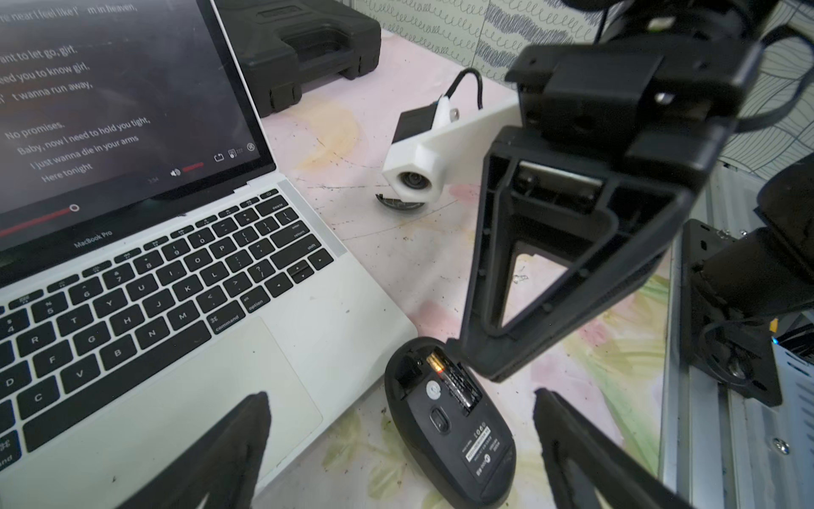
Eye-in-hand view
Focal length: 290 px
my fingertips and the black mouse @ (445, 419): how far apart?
9.2 cm
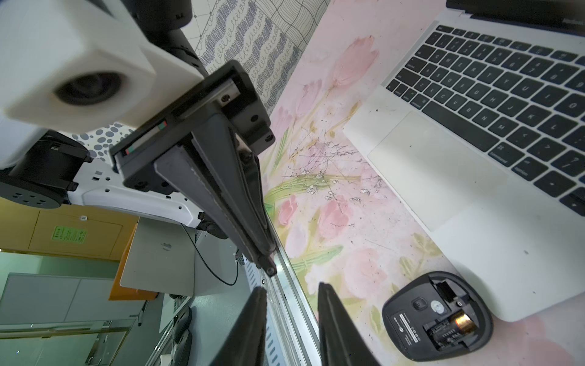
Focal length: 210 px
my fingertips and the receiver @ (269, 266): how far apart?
3.0 cm
